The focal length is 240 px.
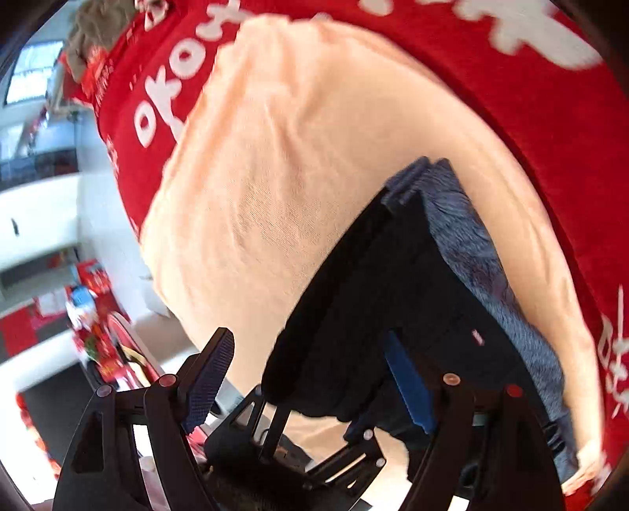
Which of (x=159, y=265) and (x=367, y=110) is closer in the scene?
(x=367, y=110)

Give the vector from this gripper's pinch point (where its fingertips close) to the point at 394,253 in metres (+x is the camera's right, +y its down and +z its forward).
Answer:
(0.063, -0.048, 0.046)

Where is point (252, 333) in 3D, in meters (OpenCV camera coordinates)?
(-0.077, 0.088, 0.316)

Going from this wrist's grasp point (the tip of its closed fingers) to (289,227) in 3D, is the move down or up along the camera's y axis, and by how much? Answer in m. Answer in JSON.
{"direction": "up", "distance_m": 0.079}

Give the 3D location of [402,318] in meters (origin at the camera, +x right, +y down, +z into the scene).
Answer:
(0.077, 0.041, 0.187)

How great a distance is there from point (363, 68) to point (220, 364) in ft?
0.849

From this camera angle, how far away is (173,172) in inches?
11.38

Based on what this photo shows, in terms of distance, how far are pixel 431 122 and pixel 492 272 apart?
136 mm

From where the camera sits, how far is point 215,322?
34.5 cm

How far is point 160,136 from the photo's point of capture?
300mm

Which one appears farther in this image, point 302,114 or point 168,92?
point 168,92

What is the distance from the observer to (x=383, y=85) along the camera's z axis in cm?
16.5

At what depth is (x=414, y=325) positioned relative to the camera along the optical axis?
188 mm

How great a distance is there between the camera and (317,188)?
0.225m

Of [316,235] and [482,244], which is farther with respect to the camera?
[316,235]

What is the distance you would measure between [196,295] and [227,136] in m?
0.235

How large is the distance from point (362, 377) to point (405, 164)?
0.184m

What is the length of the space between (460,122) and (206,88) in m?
0.301

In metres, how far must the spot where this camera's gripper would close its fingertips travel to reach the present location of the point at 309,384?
0.063

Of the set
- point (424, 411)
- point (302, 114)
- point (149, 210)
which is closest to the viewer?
point (424, 411)

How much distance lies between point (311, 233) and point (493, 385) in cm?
25.4

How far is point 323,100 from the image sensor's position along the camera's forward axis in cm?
19.3

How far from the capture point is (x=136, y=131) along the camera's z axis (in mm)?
335

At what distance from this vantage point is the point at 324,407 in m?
0.172

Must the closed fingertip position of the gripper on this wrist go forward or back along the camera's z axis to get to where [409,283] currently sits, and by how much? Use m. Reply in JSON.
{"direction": "forward", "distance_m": 0.051}

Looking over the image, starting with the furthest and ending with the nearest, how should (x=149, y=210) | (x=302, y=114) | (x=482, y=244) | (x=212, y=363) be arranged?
(x=149, y=210), (x=302, y=114), (x=482, y=244), (x=212, y=363)

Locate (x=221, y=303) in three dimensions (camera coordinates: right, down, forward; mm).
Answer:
(-124, 49, 325)
